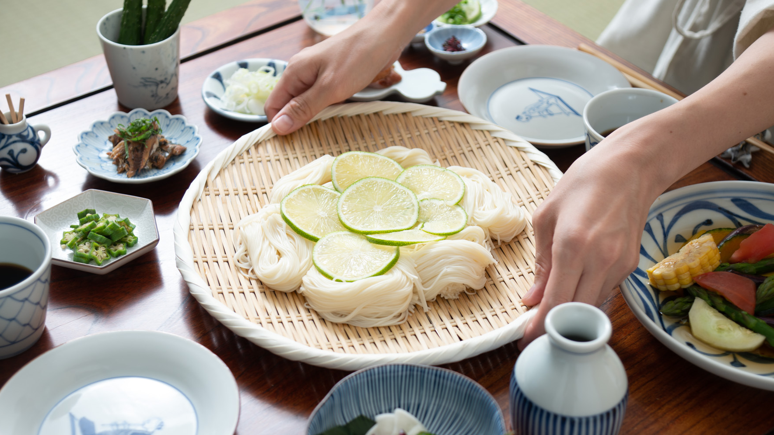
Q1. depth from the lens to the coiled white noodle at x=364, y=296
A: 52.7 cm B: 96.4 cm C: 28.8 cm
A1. A

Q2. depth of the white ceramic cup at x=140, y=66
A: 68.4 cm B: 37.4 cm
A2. A

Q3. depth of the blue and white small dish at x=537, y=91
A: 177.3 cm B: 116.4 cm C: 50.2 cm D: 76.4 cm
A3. D

